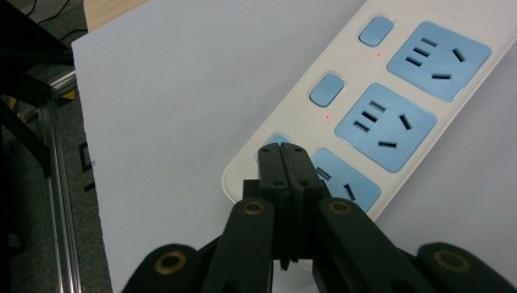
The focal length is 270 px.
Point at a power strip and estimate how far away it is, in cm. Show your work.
Location: (371, 106)
Edge pixels: (319, 56), (431, 147)
Apparent span = √((431 − 319)² + (147 − 56)²) = 144 px
Physical span ≈ 7.1 cm
Distance = focal length × physical span / apparent span = 270 × 7.1 / 144 = 13.3 cm
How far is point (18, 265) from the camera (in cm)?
103.0
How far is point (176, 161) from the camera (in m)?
0.180
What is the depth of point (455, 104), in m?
0.120
